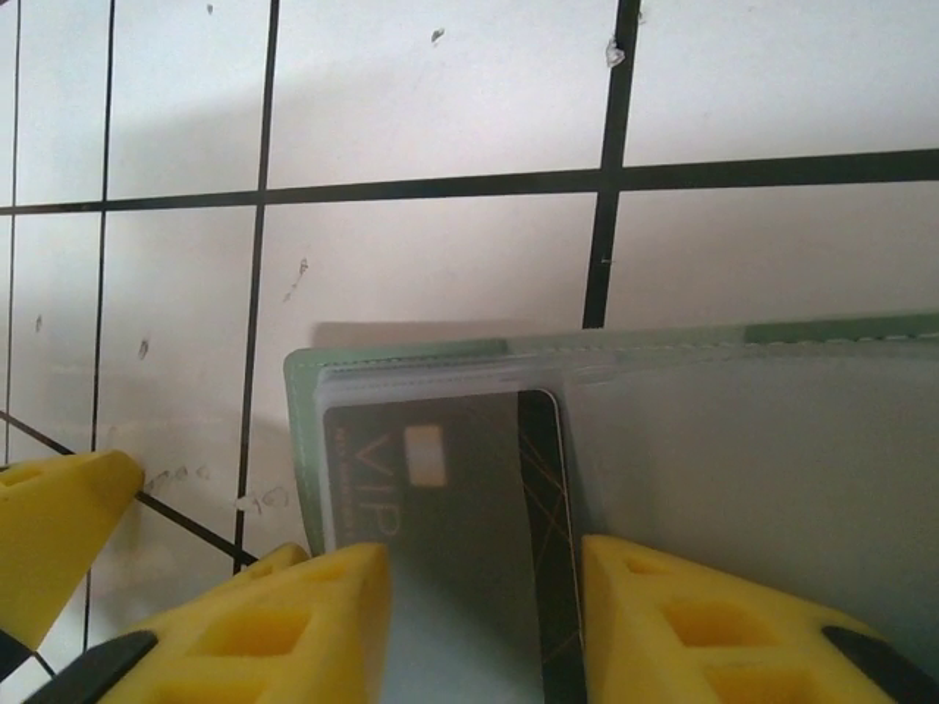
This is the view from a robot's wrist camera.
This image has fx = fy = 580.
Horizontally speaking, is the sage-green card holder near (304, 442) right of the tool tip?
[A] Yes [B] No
[B] No
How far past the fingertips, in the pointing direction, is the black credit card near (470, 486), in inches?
0.6 in
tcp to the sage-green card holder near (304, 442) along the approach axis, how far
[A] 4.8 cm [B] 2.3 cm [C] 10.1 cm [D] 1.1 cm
[A] 4.8 cm
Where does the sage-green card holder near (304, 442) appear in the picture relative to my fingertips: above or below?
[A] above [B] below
[A] above
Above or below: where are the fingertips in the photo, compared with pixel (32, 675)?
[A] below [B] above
[B] above
